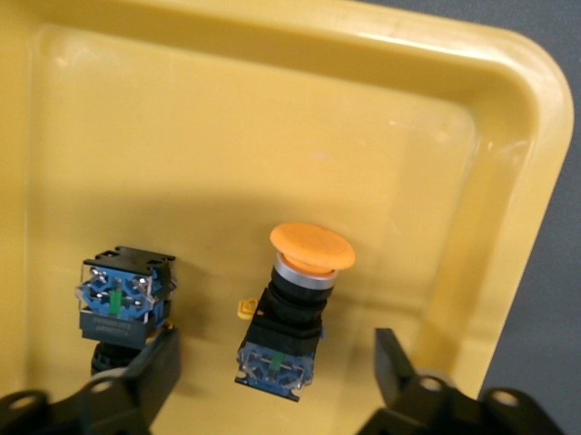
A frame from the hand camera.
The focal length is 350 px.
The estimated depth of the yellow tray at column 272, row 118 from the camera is 17 centimeters.
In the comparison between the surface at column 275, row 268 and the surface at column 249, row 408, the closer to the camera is the surface at column 275, row 268.
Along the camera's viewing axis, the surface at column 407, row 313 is 18 centimeters out.
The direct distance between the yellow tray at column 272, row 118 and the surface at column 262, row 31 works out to 4 centimeters.
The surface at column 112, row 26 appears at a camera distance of 16 centimeters.
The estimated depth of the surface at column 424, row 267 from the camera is 18 centimeters.
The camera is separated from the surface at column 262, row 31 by 14 centimeters.
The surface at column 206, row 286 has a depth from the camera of 19 centimeters.
